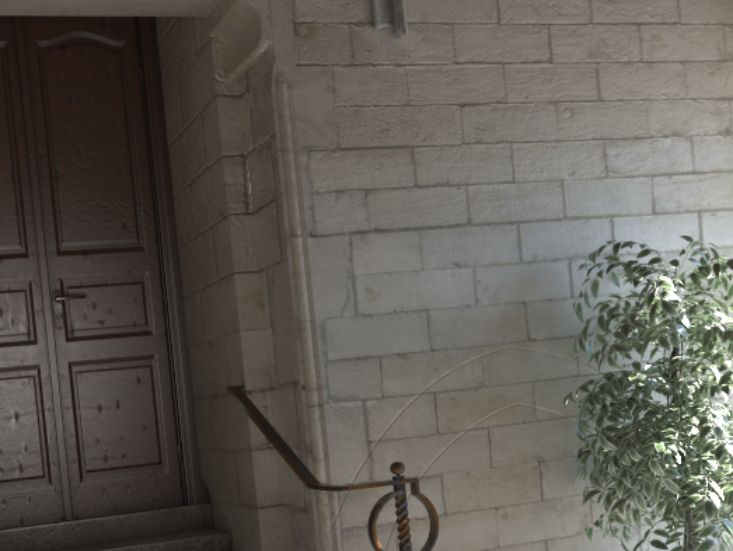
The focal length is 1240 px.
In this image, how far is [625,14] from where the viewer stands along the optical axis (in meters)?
4.53

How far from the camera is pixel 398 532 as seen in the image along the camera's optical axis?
145 inches

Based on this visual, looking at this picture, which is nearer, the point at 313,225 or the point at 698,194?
the point at 313,225

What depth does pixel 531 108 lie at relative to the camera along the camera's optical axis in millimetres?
4346

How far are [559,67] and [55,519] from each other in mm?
2526

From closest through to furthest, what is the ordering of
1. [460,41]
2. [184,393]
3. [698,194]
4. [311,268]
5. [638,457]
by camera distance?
[638,457], [311,268], [460,41], [698,194], [184,393]

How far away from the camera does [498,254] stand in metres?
4.23

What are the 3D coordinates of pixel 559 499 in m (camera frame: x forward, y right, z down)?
(4.22, 0.66, 0.77)

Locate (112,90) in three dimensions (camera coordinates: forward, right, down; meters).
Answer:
(5.03, -1.02, -0.74)

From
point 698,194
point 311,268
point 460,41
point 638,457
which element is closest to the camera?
point 638,457

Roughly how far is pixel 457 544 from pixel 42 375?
5.91 ft

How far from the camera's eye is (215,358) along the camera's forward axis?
4607mm

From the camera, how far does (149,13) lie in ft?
14.0

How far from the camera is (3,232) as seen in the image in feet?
15.8

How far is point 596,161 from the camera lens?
4416mm

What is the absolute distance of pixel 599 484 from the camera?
12.8 feet

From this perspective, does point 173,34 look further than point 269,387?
Yes

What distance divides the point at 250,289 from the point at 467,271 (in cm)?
75

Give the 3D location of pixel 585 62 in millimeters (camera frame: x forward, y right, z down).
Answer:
(4443, 756, -733)

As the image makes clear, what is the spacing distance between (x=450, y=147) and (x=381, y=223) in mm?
365

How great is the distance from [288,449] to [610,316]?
3.64 feet

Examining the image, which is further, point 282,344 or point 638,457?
point 282,344

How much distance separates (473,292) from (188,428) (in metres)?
1.43
